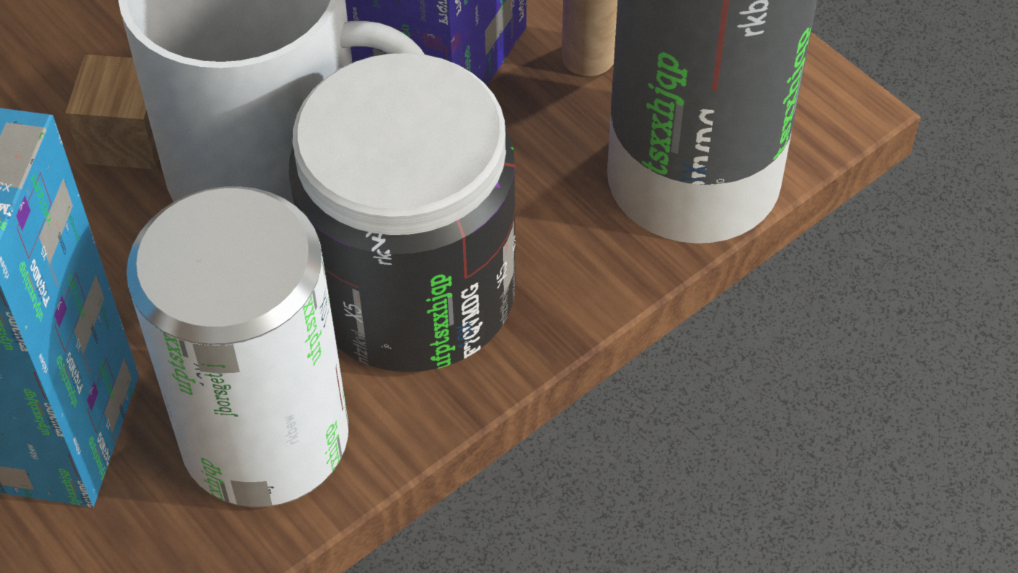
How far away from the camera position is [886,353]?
1448 millimetres

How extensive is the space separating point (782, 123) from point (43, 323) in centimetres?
29.9

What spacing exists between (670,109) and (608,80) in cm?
12.1

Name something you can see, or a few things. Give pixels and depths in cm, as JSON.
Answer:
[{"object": "jar", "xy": [409, 208], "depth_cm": 63.0}, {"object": "mug", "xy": [240, 98], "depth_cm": 68.0}]

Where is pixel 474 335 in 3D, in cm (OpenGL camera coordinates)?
(-1.4, -1.9, -70.3)

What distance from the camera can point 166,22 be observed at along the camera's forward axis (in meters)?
0.74

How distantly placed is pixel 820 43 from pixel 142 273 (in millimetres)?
364

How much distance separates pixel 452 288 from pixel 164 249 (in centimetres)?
11.8

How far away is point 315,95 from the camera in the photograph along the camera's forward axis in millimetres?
660

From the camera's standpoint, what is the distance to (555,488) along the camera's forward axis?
1378 mm

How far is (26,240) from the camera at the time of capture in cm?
57.5

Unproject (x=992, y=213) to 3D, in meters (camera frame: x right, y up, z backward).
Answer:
(0.418, 0.063, -1.530)

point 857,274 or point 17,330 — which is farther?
point 857,274

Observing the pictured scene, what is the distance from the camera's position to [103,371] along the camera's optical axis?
0.67 metres

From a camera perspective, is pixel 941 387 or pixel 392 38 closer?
pixel 392 38

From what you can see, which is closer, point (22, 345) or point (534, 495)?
point (22, 345)

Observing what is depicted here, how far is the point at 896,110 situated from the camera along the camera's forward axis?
31.24 inches

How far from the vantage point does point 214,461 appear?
0.65 m
